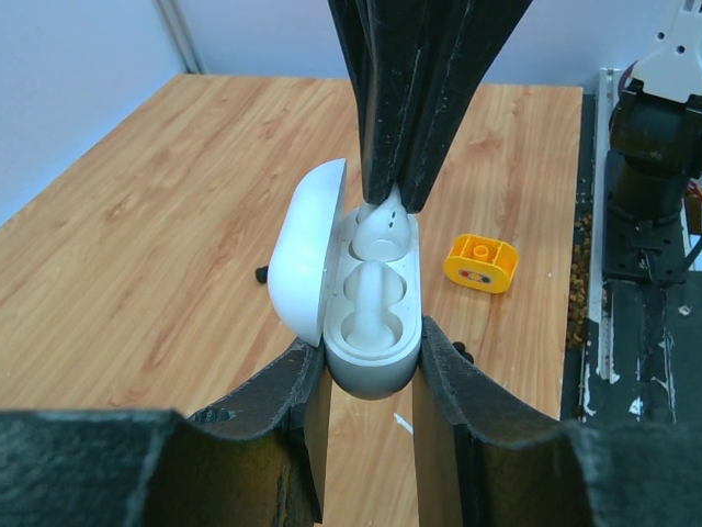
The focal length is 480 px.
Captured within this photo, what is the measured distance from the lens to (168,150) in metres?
0.710

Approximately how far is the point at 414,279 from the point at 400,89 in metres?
0.047

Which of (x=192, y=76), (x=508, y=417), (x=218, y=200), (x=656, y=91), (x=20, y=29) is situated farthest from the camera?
(x=192, y=76)

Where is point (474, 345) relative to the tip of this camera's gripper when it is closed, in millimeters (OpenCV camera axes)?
(100, 52, 258)

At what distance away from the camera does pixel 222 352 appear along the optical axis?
0.447 m

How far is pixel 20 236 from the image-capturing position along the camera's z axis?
2.048ft

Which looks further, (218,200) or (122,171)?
(122,171)

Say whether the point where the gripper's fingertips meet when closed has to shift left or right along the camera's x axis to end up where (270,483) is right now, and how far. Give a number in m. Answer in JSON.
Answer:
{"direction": "left", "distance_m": 0.017}

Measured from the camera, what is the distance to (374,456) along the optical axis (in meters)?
0.357

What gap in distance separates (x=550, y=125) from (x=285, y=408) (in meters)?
0.628

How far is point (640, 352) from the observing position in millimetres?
376

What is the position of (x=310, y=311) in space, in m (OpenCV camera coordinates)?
(-0.009, 0.010, 0.104)

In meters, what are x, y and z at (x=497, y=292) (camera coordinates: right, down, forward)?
(0.138, 0.027, 0.439)

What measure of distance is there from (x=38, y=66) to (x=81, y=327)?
16.30 inches

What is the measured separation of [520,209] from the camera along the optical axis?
0.511 metres

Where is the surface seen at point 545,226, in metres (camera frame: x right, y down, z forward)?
(0.205, -0.039, 0.487)

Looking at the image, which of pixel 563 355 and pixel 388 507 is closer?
pixel 388 507

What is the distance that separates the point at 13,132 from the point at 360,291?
0.730 meters

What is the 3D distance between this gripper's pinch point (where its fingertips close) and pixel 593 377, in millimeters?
299

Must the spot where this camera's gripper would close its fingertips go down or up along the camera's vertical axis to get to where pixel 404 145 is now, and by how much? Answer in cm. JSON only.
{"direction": "up", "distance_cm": 4.7}

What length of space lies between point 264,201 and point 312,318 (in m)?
0.507

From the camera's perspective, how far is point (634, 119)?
38.7 cm

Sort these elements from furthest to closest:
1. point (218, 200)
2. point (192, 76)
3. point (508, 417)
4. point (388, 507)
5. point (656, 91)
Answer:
1. point (192, 76)
2. point (218, 200)
3. point (656, 91)
4. point (388, 507)
5. point (508, 417)

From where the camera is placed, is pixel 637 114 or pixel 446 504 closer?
pixel 446 504

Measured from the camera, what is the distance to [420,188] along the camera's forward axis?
4.77 inches

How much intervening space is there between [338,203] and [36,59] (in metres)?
0.745

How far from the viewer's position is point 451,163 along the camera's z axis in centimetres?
58.5
